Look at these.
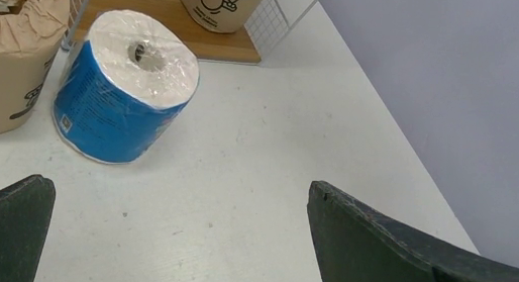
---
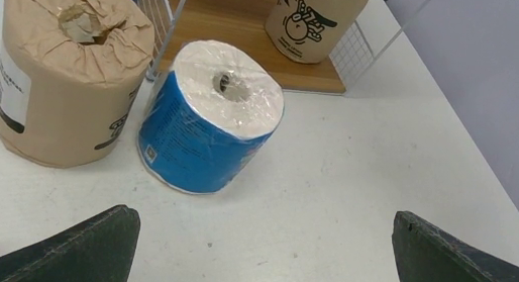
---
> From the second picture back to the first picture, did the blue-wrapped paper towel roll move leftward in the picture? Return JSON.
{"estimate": "yes"}
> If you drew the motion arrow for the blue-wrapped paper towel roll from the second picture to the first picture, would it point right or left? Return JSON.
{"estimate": "left"}
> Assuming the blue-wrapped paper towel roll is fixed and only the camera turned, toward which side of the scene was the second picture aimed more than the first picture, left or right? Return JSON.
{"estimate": "left"}
